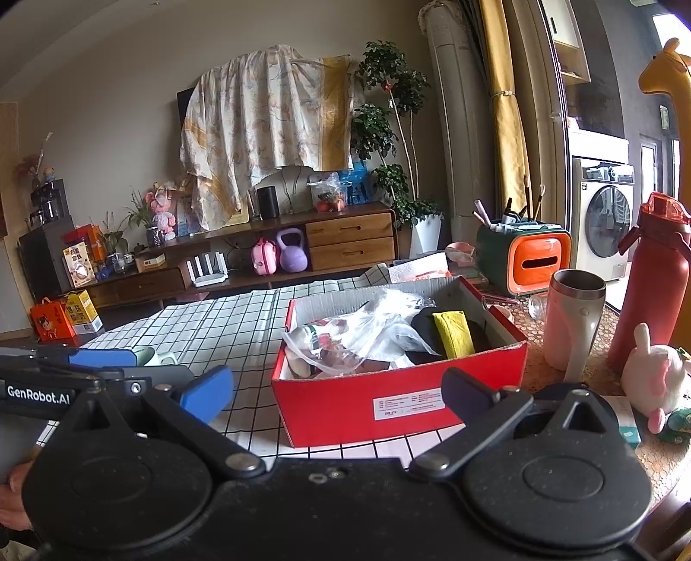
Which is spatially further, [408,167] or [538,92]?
[408,167]

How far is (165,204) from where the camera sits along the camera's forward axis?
1.907 metres

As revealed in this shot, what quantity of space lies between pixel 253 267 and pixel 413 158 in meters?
1.227

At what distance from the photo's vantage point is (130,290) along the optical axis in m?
1.863

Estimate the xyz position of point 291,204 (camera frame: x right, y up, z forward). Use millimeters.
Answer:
(-314, 591, 2064)

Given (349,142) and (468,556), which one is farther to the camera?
(349,142)

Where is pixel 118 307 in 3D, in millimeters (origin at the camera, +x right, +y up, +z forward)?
(-1677, -99, 2032)

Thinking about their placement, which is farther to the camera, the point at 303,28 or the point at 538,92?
the point at 303,28

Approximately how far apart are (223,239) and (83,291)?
1144 mm

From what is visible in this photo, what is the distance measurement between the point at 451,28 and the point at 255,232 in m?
1.693

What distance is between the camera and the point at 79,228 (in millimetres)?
1867

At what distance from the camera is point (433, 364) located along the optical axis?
0.292 metres

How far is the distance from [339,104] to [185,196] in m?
1.170

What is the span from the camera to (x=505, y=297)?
602 millimetres

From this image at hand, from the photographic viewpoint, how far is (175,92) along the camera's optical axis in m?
1.670

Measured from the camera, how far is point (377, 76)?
1534mm

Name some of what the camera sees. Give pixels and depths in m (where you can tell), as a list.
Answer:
- pink tumbler [572,319]: 0.323 m
- clear plastic bag [367,332]
- red bottle [652,281]
- red cardboard box [337,401]: 0.309 m

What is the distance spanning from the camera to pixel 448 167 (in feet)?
5.700
